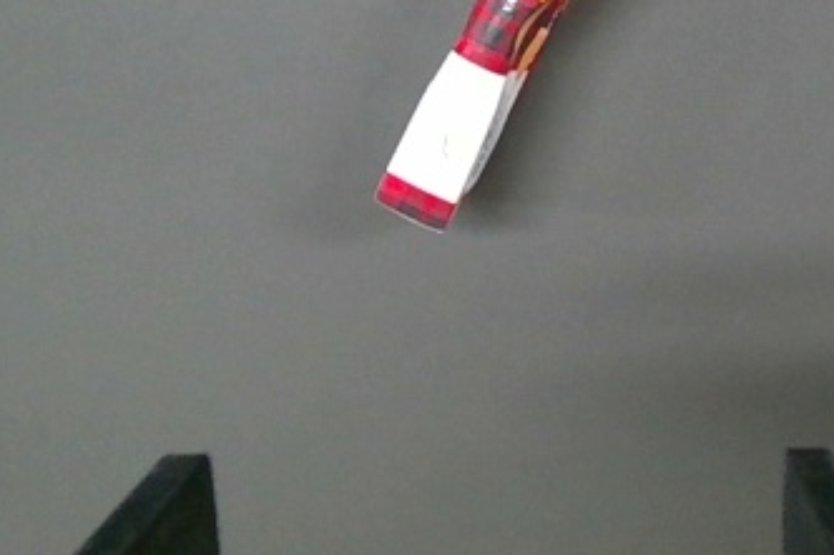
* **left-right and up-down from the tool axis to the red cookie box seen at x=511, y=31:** left: 1.3 cm; up: 5.4 cm
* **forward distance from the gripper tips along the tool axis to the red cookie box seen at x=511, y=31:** 34.3 cm
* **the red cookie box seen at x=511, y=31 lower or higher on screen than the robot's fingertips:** higher
